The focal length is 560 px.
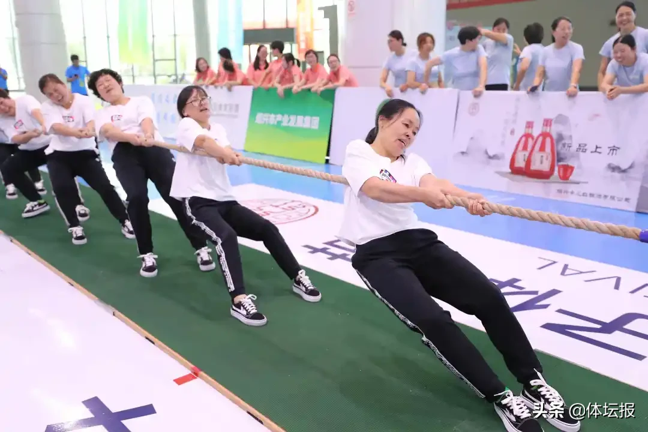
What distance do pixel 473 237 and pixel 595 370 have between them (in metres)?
2.09

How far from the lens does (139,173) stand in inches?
153

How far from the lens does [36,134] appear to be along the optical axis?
16.1ft

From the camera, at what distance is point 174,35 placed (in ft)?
60.5

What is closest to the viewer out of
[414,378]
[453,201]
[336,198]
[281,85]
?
[453,201]

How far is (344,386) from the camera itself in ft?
7.78

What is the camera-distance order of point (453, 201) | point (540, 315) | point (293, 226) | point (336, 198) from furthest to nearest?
point (336, 198) > point (293, 226) > point (540, 315) > point (453, 201)

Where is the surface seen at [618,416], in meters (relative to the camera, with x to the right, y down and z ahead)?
(1.11, 0.76, 2.11)

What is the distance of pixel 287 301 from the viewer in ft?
10.8

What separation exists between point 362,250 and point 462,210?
328 cm

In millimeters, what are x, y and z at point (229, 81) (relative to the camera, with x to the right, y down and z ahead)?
(-1542, -2199, 9164)

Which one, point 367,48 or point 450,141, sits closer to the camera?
point 450,141

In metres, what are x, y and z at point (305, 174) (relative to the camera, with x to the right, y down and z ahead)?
(-0.10, -0.22, 3.00)

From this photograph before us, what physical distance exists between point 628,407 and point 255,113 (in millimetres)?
7266

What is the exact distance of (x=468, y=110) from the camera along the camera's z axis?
19.5ft

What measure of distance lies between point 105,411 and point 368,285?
3.82 feet

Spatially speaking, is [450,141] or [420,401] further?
[450,141]

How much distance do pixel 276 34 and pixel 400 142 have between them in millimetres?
17655

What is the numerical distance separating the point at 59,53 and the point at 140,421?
12891 mm

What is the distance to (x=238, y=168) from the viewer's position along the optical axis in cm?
782

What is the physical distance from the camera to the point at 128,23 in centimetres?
1652

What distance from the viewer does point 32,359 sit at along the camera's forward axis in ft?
8.79

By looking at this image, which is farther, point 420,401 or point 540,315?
point 540,315
